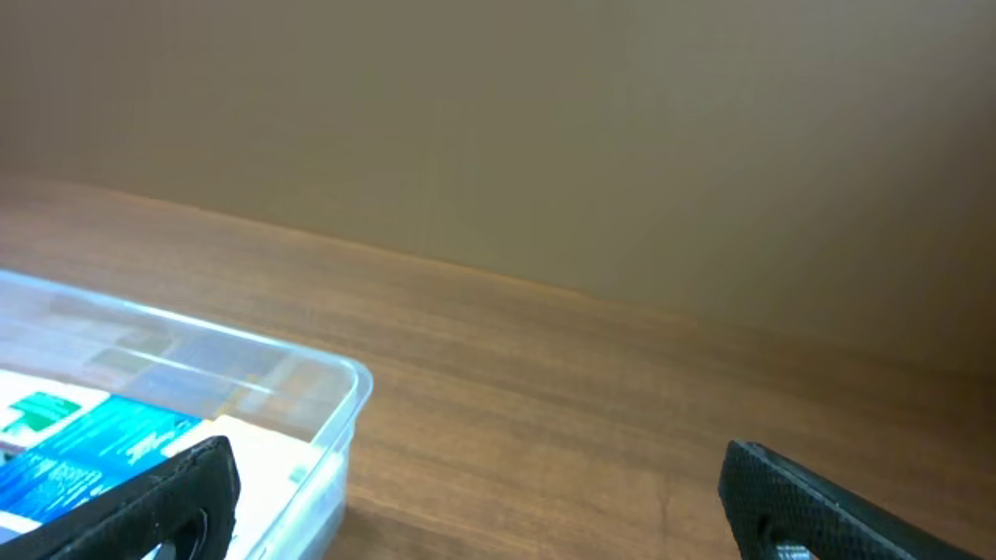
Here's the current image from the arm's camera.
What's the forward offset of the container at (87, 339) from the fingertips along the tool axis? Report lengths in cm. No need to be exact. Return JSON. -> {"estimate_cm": 19}
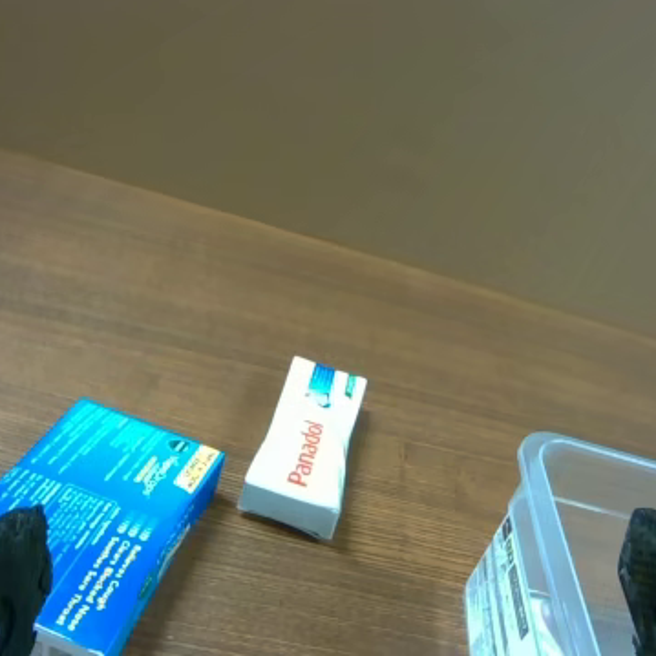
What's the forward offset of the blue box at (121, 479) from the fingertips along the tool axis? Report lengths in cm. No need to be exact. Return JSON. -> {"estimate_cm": 13}
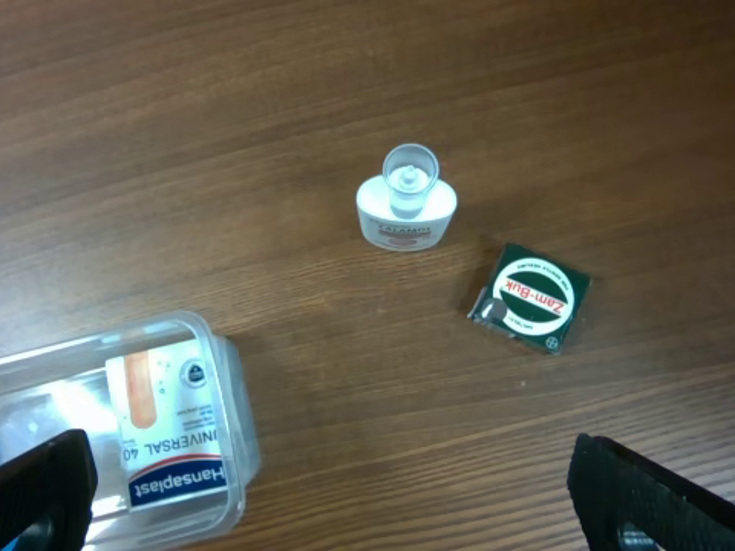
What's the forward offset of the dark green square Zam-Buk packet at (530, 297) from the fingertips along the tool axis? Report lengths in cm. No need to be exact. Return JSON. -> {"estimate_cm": 25}
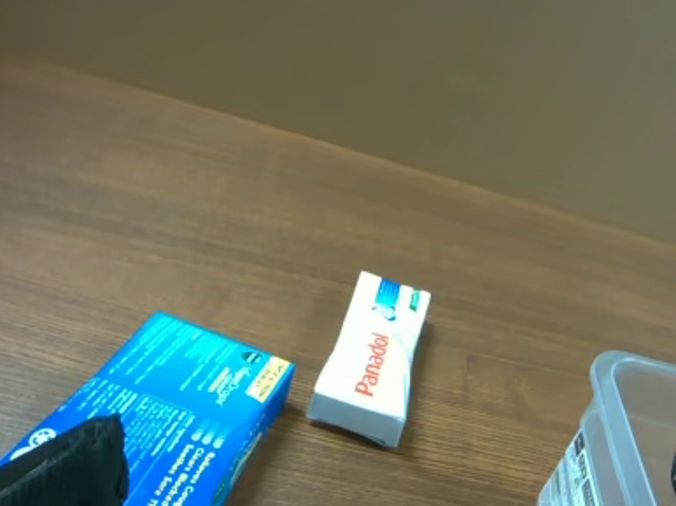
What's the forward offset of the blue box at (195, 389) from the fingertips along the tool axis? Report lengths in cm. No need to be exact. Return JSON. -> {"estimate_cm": 13}
